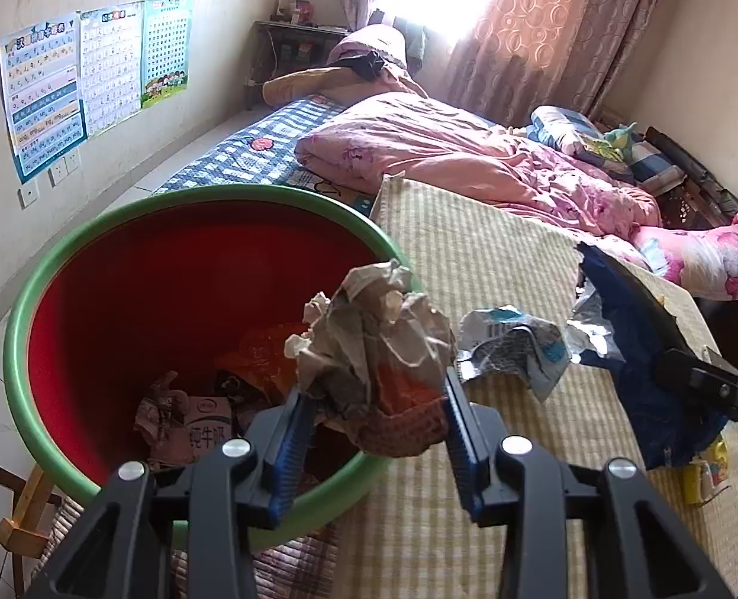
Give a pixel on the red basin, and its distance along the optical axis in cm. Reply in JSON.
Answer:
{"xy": [145, 282], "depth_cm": 25.1}

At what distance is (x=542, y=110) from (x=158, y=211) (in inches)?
88.67

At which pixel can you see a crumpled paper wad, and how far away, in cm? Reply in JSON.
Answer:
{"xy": [376, 353], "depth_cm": 9.8}

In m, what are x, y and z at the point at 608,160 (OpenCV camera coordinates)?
(1.214, -0.697, 1.457)

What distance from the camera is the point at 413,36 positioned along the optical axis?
2.214 meters

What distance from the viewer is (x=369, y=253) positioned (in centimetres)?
23.5

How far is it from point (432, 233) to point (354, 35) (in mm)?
2337

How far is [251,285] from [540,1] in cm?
292.4

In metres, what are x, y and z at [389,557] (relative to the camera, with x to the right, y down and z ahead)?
(0.009, 0.134, 0.154)

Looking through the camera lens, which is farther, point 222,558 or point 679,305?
point 679,305

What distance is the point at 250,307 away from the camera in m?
0.313

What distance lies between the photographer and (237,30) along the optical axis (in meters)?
1.846

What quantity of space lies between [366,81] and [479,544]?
178.7 cm

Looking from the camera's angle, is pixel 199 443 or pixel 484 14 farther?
pixel 484 14

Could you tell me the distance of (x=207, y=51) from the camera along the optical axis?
5.510ft

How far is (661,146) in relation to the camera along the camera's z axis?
1.595 metres

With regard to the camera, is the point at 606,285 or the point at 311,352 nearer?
the point at 311,352

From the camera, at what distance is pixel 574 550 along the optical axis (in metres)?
0.165

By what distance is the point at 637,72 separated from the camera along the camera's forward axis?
6.133 ft

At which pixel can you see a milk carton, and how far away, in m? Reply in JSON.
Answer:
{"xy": [204, 430], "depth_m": 0.319}
